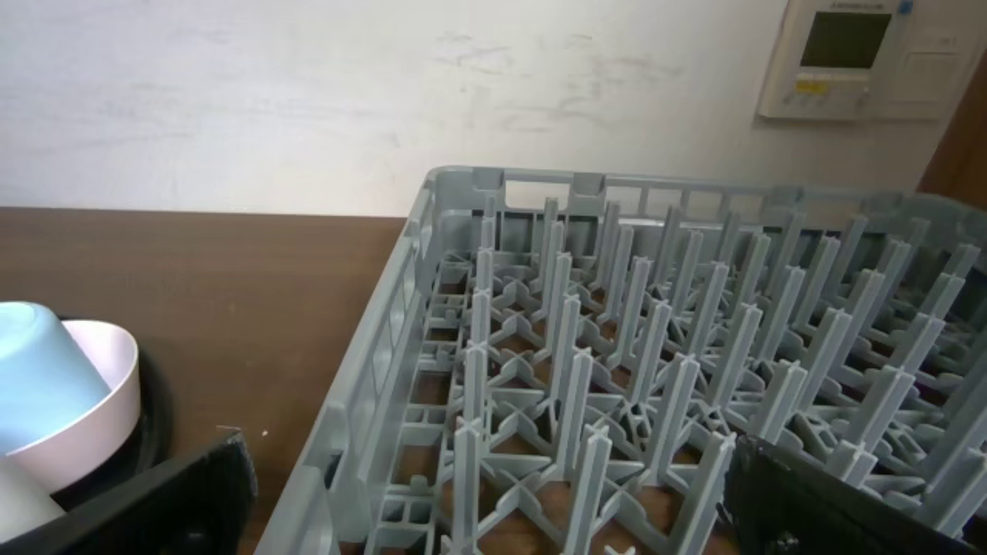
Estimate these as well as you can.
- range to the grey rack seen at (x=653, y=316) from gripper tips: 0.224 metres
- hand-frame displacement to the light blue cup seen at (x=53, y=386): Left 0.230 metres, then down 0.090 metres, then forward 0.140 metres
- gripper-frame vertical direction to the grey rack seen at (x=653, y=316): Down
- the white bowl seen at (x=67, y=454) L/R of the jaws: Left
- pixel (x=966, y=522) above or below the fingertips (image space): Below
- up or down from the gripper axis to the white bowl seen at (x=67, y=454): Down
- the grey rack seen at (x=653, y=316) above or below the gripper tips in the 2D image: Above
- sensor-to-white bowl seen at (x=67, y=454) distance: 0.262 metres
